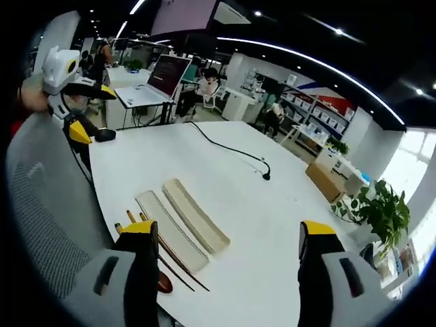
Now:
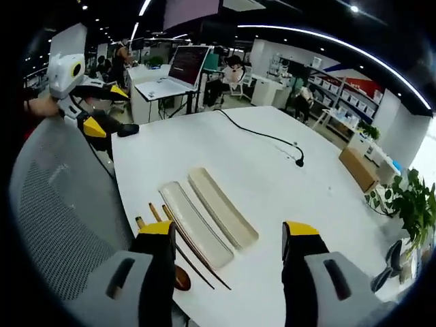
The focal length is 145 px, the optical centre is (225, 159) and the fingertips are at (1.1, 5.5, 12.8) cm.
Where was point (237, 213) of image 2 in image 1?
[209, 221]
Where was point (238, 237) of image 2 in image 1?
[212, 243]
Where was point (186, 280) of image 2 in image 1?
[168, 283]
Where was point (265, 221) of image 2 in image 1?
[235, 228]
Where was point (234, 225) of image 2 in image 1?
[206, 232]
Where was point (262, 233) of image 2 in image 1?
[232, 239]
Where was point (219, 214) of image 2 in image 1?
[193, 222]
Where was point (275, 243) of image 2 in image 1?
[247, 248]
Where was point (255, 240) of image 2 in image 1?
[227, 245]
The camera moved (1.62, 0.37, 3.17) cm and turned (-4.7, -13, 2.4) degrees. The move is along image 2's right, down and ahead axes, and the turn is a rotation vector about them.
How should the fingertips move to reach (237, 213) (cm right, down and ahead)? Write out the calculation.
In image 1: (209, 221)
Lens distortion: small
Without the rotation = (209, 221) rotated by (4.7, 13, -2.4) degrees = (244, 207)
Disparity in x = 244 − 237 = 7 px, too small to triangulate
Depth by eye ≈ 31.3 cm
Right of the camera ≈ 2.8 cm
Down from the camera ≈ 12.4 cm
Offset = (right, down, depth) − fingertips = (2.8, 12.4, 31.3) − (1.1, 5.5, 12.8) = (1.7, 6.9, 18.5) cm
Would closing now pinch that exact spot? no
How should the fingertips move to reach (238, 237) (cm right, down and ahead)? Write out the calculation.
In image 1: (212, 243)
Lens distortion: too large to triangulate
Depth by eye ≈ 27.0 cm
Right of the camera ≈ 2.8 cm
Down from the camera ≈ 16.3 cm
Offset = (right, down, depth) − fingertips = (2.8, 16.3, 27.0) − (1.1, 5.5, 12.8) = (1.7, 10.8, 14.2) cm
Would closing now pinch that exact spot? no
